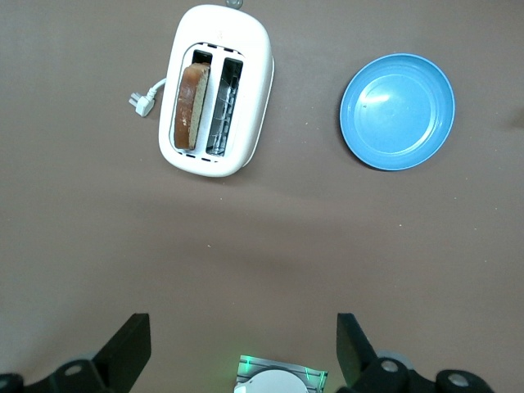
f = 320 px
To keep the blue plate at (397, 108) in view, which half of the photo should you cover, the left or right?
left
If the image were cropped to keep only x < width / 2, would the blue plate at (397, 108) be cut out?
yes
